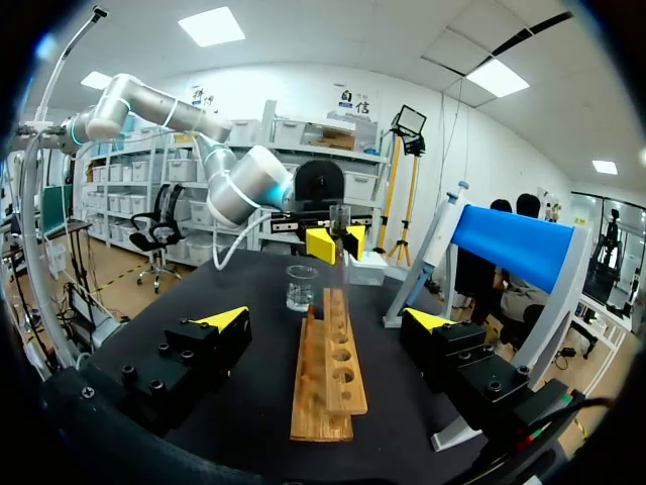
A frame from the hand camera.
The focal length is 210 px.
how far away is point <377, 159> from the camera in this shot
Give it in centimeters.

179

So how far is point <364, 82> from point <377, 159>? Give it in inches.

48

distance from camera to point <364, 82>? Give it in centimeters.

208

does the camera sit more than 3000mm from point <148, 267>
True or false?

false

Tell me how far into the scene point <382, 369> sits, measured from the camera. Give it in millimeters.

279

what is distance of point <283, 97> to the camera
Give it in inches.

83

